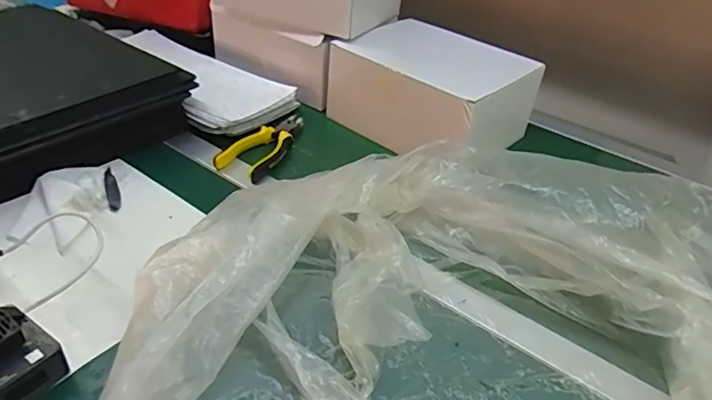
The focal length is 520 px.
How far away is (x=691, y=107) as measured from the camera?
1.54 meters

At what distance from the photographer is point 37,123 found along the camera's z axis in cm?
55.7

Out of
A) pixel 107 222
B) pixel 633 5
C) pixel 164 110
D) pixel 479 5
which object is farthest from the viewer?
pixel 479 5

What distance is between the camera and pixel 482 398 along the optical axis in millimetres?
424

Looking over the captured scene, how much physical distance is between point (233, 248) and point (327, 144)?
1.054 feet

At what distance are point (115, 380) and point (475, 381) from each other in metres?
0.28

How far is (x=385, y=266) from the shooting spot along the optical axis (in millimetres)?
490

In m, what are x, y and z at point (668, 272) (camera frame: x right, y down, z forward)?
(0.271, 0.063, 0.447)

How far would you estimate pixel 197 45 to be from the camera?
886 mm

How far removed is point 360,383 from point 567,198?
256 mm

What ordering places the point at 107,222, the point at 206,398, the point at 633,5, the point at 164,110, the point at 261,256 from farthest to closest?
the point at 633,5 → the point at 164,110 → the point at 107,222 → the point at 261,256 → the point at 206,398

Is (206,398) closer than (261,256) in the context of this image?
Yes

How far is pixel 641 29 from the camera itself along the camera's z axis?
148.2 centimetres

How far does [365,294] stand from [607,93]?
1524 mm

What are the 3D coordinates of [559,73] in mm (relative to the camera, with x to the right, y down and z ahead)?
(702, -435, 1777)

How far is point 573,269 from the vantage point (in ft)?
1.58

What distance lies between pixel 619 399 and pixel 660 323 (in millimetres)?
72

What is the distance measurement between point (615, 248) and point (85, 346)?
47.1 centimetres

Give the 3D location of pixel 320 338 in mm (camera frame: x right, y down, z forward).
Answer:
(-31, 121, 451)

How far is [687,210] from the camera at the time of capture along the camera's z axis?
50.1 centimetres

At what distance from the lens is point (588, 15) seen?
5.243ft

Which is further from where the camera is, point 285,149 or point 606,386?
point 285,149
